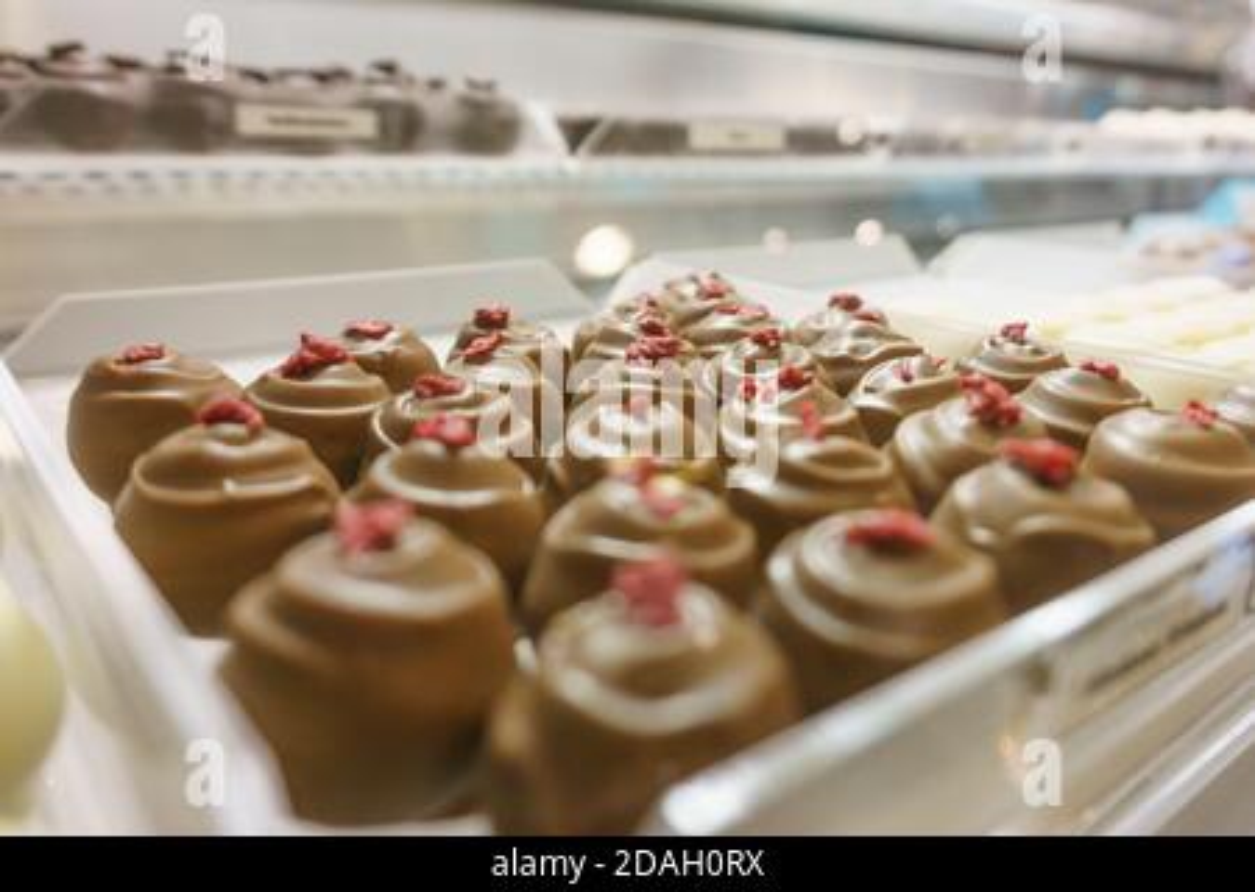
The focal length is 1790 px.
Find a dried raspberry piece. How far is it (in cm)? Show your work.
Position in the image: (891, 531)
Opposite edges: (846, 531), (935, 536)
Apparent span = √((935 − 846)² + (536 − 531)²) = 89 px
Physical span ≈ 1.0 cm
Depth = focal length × physical span / apparent span = 1790 × 1.0 / 89 = 20.1 cm
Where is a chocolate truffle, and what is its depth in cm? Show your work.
Position in the image: (372, 664)
Opposite edges: (350, 820), (394, 503)
Apparent span = √((394 − 350)² + (820 − 503)²) = 320 px
Physical span ≈ 3.5 cm
Depth = focal length × physical span / apparent span = 1790 × 3.5 / 320 = 19.6 cm
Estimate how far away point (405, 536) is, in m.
0.20
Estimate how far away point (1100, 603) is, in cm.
19.8
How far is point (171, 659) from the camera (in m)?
0.19
